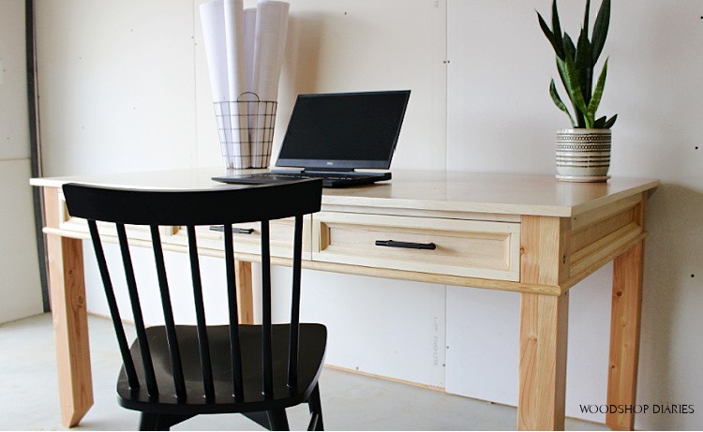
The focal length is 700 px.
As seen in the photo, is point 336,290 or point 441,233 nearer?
point 441,233

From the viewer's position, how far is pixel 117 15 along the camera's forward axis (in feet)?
9.52

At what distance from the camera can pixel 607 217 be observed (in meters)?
1.62

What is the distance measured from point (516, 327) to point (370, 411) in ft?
1.69

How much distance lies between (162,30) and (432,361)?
1.64 metres

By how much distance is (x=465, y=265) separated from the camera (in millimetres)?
1422

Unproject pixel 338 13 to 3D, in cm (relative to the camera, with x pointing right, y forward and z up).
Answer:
(-4, 235, 68)

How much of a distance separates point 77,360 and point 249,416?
3.09 ft

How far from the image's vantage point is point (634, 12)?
6.13ft

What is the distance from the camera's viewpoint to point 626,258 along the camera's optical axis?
190cm

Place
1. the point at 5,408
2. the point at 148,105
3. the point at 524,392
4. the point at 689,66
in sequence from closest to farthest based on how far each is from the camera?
the point at 524,392
the point at 689,66
the point at 5,408
the point at 148,105

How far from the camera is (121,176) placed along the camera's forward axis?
2096 millimetres

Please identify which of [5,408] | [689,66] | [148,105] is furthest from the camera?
[148,105]

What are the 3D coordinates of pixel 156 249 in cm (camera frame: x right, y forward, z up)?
(-32, 114, -5)

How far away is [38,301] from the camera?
3289 millimetres

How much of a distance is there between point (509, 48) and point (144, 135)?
157cm

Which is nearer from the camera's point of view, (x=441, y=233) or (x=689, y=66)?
(x=441, y=233)

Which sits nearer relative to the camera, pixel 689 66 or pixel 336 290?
pixel 689 66

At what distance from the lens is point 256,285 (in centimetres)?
262

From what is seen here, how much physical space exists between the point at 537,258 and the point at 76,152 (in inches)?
96.1

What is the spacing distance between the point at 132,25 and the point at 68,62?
0.44 m

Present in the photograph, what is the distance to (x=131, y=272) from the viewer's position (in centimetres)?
117

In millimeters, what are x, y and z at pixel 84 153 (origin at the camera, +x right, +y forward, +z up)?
(-1181, 3113, 278)
